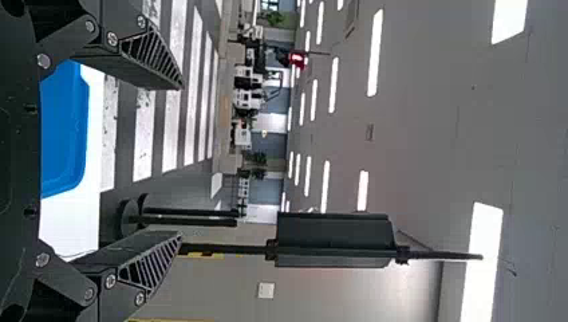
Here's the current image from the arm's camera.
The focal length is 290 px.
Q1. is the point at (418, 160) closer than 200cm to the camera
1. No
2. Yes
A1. 1. No

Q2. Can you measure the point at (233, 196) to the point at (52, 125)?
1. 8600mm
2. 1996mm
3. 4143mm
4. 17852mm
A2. 1. 8600mm

